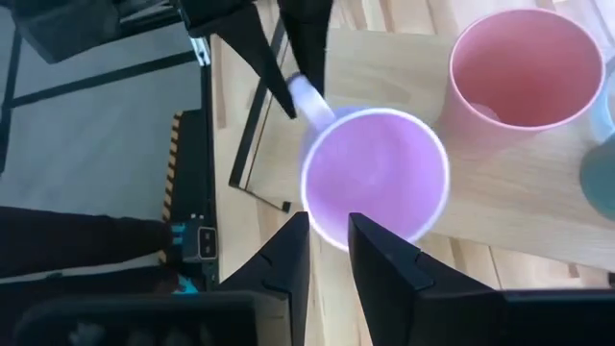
- Where should a text box go to avoid covering the salmon-pink cup near 525,66, right or left?
- left
- Seen from the camera, which direction should I sweep my arm to get from the lilac-pink mug near 374,173 over to the salmon-pink cup near 525,66: left or right?
- right
- If the image were displayed upside down on a monitor, which of the salmon-pink cup near 525,66 or the lilac-pink mug near 374,173 would a viewer see further up the screen?
- the lilac-pink mug
